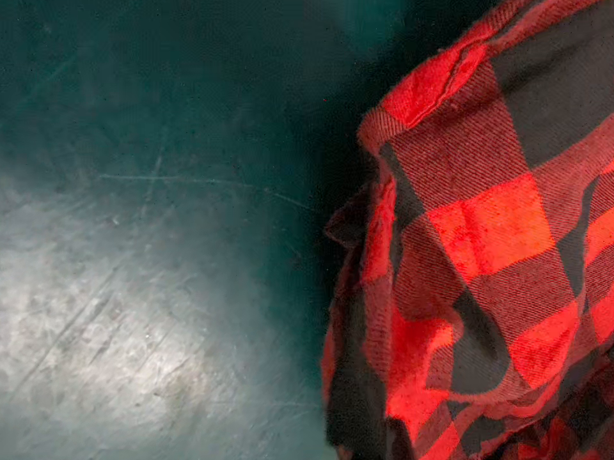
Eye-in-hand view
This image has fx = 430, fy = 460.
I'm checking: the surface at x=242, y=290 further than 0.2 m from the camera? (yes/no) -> no
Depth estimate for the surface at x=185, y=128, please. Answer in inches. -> around 4.9 in
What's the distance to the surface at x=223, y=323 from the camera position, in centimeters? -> around 15.6 cm
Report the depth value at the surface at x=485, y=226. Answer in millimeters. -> around 128 mm
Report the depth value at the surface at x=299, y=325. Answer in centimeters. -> around 17.3 cm
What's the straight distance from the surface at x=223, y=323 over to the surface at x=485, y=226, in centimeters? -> around 9.3 cm
